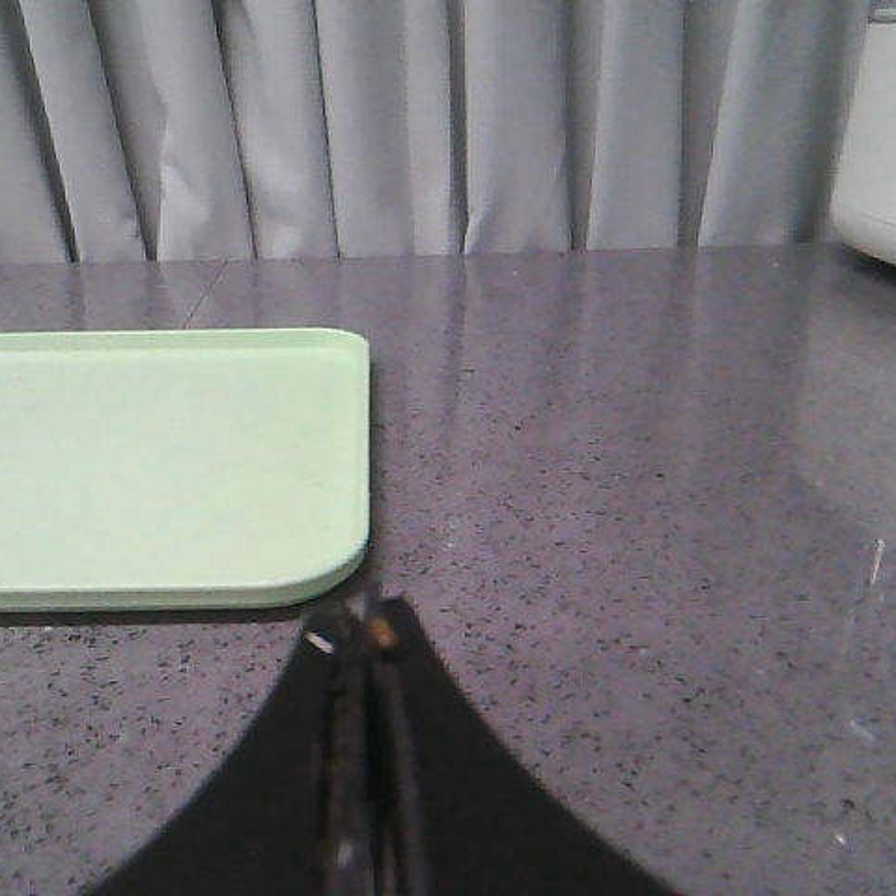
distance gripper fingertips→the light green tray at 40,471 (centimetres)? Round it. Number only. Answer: 30
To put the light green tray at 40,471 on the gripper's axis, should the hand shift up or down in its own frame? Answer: down
